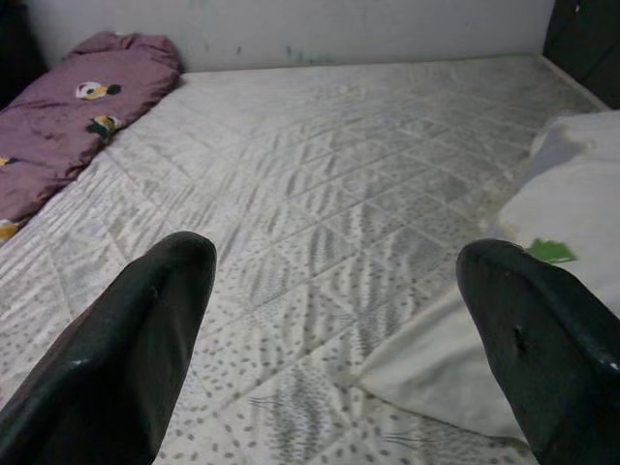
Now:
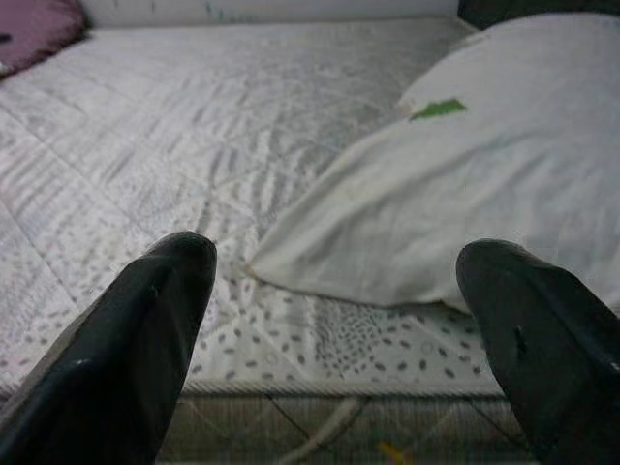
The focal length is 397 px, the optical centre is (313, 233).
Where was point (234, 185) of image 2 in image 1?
[333, 274]
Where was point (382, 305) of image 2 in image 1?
[484, 434]
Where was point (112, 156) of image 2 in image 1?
[220, 231]
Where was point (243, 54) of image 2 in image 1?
[326, 106]
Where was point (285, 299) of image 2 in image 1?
[391, 416]
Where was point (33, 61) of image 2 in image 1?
[140, 113]
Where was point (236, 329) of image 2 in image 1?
[352, 445]
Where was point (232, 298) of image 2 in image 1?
[343, 409]
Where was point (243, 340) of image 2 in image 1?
[357, 457]
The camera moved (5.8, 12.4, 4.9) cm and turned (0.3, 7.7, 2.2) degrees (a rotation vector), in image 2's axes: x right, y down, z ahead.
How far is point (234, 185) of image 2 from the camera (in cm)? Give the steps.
Match in image 1: (333, 274)
Lens distortion: small
With the camera's turn undone = (333, 274) rotated by (-0.3, -7.7, -2.2) degrees = (281, 276)
Shift in y = 276 - 185 = 91 px
Pixels from centre = 276 - 233 = 43 px
Depth = (focal length * move down - pixels from centre * move ahead) / shift = (397 * 12.4 - 43 * 4.9) / 91 = (4922.8 - 210.7) / 91 = 4712.1 / 91 = 51.8 cm
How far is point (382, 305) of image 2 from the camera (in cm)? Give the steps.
Match in image 1: (484, 434)
Lens distortion: small
With the camera's turn undone = (484, 434) rotated by (-0.3, -7.7, -2.2) degrees = (431, 422)
Shift in y = 422 - 305 = 117 px
Pixels from centre = 422 - 233 = 189 px
Depth = (focal length * move down - pixels from centre * move ahead) / shift = (397 * 12.4 - 189 * 4.9) / 117 = (4922.8 - 926.1) / 117 = 3996.7 / 117 = 34.2 cm
